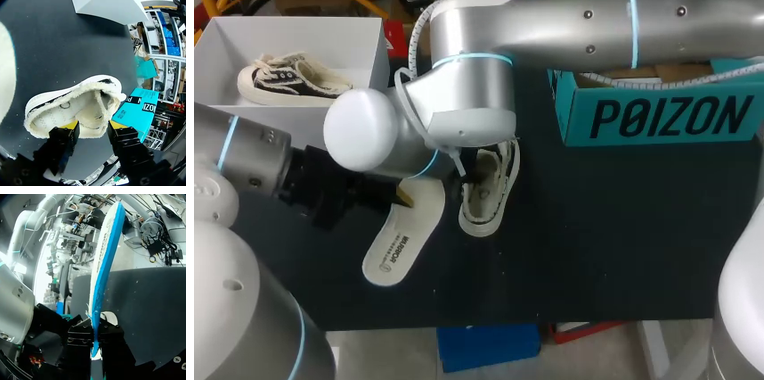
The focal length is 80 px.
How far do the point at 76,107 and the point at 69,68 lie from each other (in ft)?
0.300

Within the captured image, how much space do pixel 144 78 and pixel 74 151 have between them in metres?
1.815

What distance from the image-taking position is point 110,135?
95 millimetres

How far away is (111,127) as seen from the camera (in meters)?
0.095

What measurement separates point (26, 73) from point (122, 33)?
1.304 ft

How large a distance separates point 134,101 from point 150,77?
4.821 ft

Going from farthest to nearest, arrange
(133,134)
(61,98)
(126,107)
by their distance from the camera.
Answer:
(126,107), (61,98), (133,134)

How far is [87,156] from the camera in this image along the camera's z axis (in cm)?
28.3

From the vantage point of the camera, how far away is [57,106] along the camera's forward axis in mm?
157

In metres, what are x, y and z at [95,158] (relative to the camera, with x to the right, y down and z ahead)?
(0.012, 0.348, 0.332)

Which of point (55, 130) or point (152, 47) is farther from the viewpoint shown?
point (152, 47)

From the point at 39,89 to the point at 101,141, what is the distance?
332mm

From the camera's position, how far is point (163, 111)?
1.651m

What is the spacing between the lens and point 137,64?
3.792ft

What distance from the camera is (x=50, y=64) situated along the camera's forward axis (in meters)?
0.144

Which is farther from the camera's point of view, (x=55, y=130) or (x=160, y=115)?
(x=160, y=115)

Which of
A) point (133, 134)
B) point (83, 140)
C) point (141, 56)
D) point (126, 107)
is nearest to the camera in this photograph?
point (133, 134)

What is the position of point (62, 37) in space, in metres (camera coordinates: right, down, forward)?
(-0.070, -0.126, 0.142)

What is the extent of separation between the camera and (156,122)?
3.050m

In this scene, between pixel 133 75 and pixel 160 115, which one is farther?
pixel 160 115

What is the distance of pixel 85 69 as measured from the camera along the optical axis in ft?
0.667

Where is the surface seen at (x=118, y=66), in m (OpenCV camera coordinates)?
(0.100, -0.107, 0.300)

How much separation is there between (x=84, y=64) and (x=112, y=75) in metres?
0.129
